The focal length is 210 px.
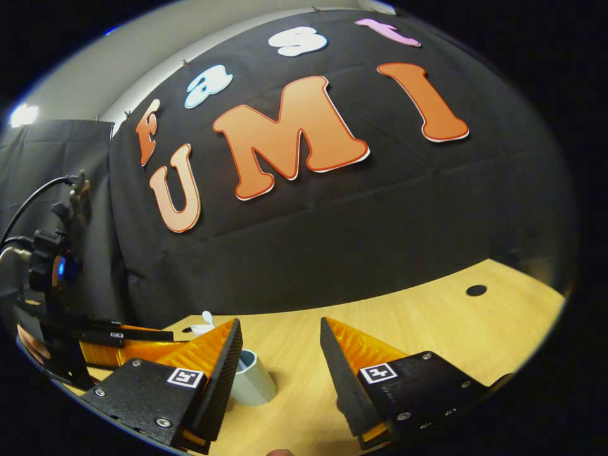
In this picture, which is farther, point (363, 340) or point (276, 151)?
point (276, 151)

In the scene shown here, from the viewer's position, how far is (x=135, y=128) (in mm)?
651

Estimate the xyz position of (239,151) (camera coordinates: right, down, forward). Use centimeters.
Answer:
(-18.0, -25.7, 53.0)

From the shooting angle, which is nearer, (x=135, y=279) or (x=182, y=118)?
(x=182, y=118)

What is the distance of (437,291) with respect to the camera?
42.2cm

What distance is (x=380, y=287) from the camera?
527mm

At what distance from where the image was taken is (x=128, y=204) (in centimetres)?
70.4

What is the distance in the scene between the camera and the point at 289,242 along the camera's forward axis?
562 millimetres

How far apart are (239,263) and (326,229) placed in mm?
310

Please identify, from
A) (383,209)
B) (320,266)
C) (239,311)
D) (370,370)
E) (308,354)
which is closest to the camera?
(370,370)

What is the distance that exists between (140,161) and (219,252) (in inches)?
25.72

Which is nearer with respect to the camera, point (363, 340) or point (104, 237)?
point (363, 340)

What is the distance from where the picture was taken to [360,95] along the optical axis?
40.8 cm

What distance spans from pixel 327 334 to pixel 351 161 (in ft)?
1.45

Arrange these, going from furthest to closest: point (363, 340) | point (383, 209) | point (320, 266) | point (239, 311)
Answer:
point (239, 311), point (320, 266), point (383, 209), point (363, 340)

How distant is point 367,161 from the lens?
455 millimetres

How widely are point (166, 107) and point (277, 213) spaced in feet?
2.44

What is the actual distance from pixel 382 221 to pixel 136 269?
1.10 meters

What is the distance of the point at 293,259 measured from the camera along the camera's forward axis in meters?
0.57

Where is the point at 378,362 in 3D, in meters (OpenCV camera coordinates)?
(0.042, 0.078, 0.078)

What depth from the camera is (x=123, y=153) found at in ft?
2.27

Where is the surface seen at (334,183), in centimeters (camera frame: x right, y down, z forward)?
(7.7, -12.5, 49.2)

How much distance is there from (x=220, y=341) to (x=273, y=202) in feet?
1.55
